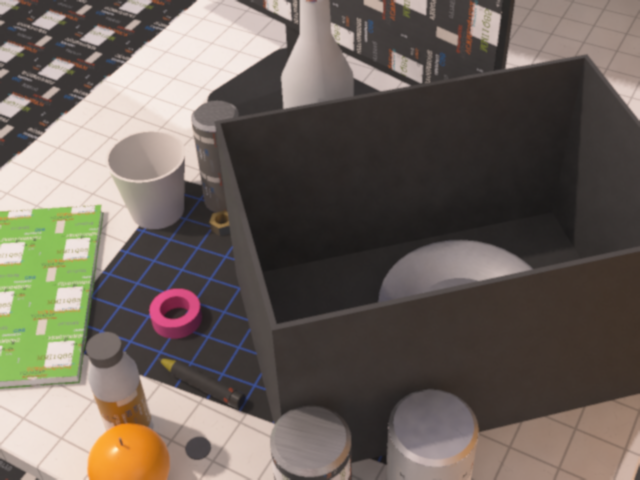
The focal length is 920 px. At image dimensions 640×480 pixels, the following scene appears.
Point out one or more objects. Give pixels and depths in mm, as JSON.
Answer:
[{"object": "nut", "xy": [220, 227], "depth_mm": 1064}, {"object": "marker", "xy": [205, 383], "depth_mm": 911}]

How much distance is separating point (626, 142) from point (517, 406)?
10.64 inches

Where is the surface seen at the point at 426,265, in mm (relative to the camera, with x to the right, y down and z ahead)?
(114, 27, 991)

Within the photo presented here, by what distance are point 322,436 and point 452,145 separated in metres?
0.36

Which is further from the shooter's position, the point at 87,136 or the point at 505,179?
the point at 87,136

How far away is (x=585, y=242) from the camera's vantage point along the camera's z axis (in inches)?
39.64

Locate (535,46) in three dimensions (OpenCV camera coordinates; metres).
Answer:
(0.308, -0.277, 1.318)

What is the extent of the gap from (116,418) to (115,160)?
1.113 ft

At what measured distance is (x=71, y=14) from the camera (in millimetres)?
2693

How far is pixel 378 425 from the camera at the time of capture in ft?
2.71

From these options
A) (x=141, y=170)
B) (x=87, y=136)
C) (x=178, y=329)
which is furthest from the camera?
(x=87, y=136)

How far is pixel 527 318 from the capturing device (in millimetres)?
767

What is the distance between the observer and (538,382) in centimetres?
84.3

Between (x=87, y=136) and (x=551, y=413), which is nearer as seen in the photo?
(x=551, y=413)

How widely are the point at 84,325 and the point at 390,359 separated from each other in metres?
0.37

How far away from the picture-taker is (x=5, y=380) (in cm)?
92.4

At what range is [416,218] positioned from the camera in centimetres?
102.9

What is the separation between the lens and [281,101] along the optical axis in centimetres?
123.1
